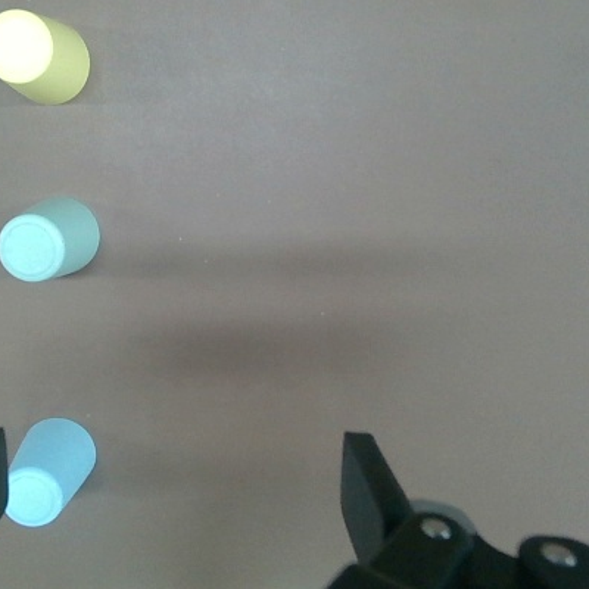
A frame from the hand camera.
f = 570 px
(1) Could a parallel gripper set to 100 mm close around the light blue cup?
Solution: yep
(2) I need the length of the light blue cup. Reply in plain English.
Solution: It's about 105 mm long.
